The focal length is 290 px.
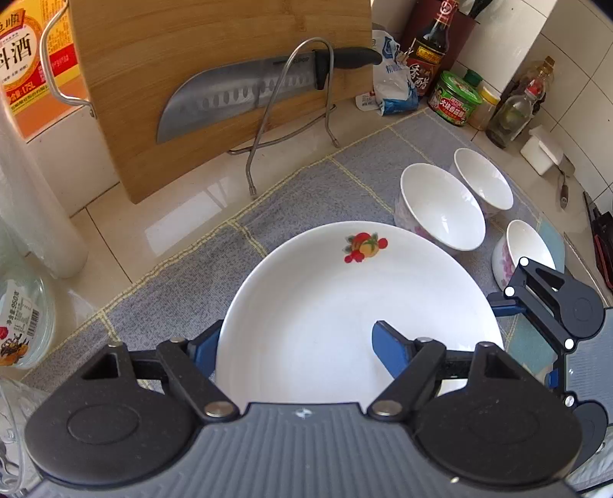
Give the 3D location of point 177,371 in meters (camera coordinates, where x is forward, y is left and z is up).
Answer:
(0.073, 0.037, -0.034)

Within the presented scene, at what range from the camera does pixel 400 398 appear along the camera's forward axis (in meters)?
0.063

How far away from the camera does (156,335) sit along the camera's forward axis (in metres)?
0.200

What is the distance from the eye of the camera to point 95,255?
21.8 cm

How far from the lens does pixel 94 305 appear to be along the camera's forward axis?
19.6 cm

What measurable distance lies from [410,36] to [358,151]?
0.346 metres

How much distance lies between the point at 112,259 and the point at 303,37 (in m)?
0.286

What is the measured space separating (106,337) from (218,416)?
0.625 ft

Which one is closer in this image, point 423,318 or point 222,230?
point 423,318

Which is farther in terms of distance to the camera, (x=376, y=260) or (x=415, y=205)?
(x=415, y=205)

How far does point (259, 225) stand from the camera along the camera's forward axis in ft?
0.872

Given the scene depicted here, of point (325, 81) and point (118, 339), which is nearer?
point (118, 339)

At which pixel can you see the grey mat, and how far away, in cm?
(307,184), 30.5 cm

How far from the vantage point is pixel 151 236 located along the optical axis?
24.0 centimetres

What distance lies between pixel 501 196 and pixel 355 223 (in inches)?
11.96

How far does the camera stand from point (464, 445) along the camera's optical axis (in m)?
0.043

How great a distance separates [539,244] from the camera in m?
0.293

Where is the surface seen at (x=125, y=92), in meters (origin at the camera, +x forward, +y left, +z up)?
(0.141, 0.119, 0.111)
